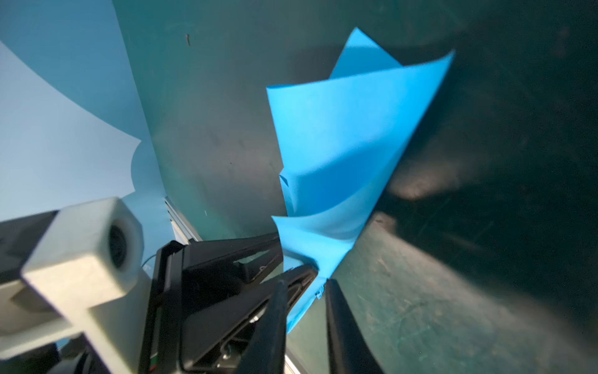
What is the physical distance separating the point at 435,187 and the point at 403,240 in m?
0.031

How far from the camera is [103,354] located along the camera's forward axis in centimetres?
10.0

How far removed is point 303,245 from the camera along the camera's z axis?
132mm

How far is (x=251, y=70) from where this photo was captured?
0.496 feet

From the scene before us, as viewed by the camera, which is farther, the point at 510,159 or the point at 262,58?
the point at 262,58

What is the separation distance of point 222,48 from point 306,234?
0.154 metres

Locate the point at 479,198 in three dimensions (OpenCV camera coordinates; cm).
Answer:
(6.6, 0.9, 7.7)

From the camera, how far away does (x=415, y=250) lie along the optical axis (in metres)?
0.100

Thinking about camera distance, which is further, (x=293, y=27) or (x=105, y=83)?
(x=105, y=83)

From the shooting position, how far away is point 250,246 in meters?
0.155

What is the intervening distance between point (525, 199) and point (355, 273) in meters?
0.092

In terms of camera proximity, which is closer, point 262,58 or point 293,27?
point 293,27

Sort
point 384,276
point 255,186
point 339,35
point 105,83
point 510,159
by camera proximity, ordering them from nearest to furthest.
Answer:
point 510,159 < point 339,35 < point 384,276 < point 255,186 < point 105,83

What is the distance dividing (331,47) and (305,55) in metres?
0.018

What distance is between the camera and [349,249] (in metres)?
0.127

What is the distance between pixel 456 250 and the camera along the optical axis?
0.287 ft

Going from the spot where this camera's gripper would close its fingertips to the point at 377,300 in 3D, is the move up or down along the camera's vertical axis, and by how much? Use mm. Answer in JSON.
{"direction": "down", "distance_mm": 22}

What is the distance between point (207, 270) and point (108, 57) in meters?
0.571

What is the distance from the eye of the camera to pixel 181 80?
260mm

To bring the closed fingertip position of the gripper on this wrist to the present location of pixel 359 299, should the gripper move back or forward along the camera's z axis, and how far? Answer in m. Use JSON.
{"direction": "forward", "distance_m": 0.044}

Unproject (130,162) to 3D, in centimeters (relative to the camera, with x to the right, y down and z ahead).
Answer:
(-44.1, -2.6, 53.9)

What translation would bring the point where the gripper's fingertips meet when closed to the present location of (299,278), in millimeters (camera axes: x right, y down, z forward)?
(0, 12, 38)

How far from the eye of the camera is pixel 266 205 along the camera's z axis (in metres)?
0.191

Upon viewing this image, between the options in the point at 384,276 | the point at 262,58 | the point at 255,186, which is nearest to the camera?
the point at 384,276

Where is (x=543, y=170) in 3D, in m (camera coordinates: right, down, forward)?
(0.074, -0.001, 0.064)

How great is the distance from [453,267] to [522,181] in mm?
43

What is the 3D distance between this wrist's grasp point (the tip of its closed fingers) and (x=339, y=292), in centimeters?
2.1
